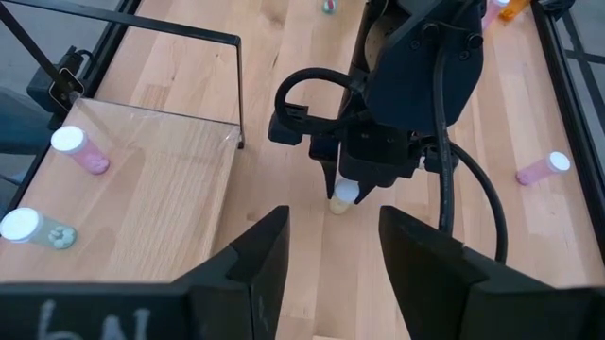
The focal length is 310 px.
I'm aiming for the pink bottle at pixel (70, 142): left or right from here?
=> left
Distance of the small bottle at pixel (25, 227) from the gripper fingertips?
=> approx. 10.5 in
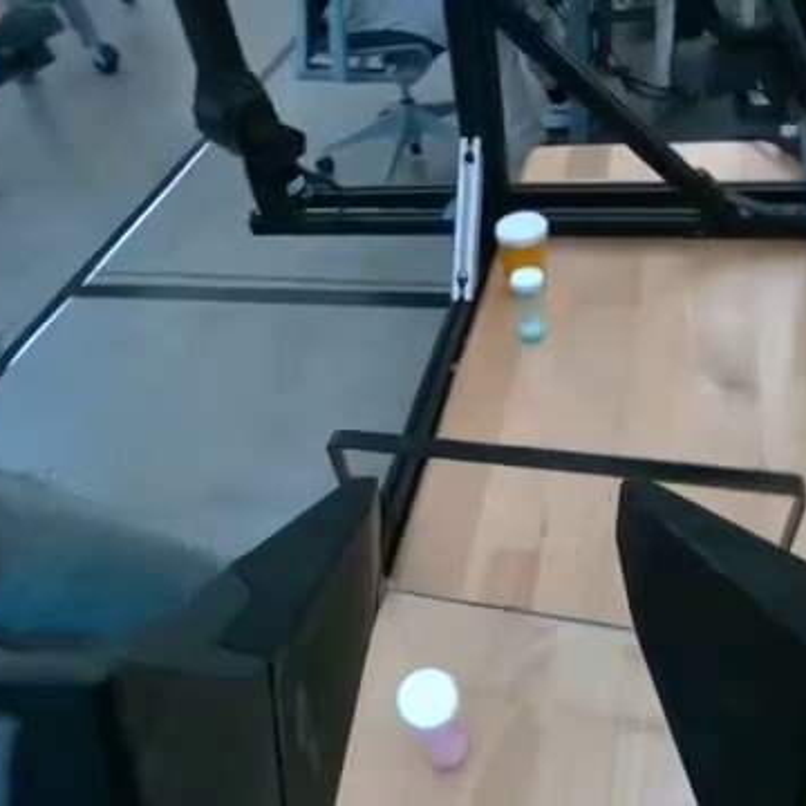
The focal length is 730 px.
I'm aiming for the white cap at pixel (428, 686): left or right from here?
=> left
